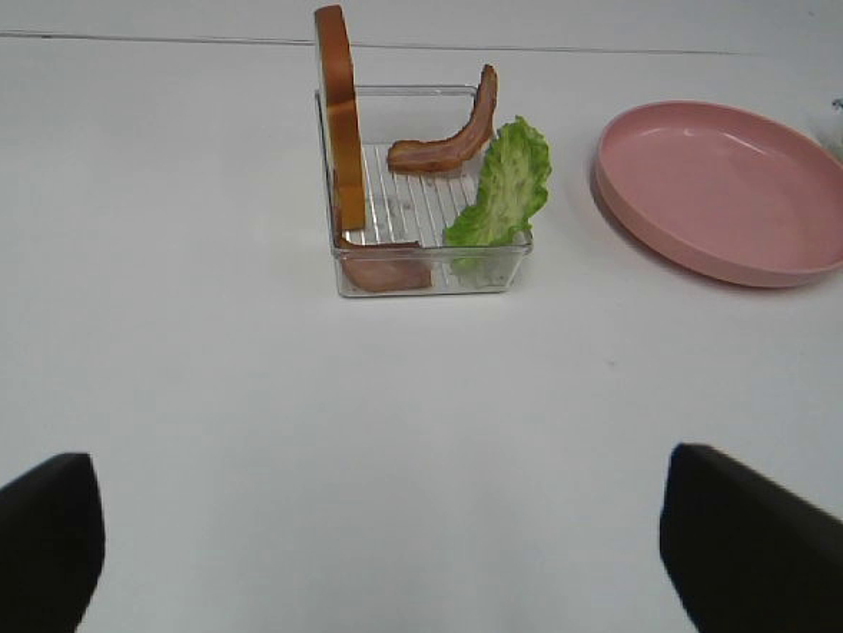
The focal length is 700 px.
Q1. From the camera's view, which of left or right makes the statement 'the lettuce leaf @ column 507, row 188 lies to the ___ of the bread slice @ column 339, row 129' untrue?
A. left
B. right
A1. A.

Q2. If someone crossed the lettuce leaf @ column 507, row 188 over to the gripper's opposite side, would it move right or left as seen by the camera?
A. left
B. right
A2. A.

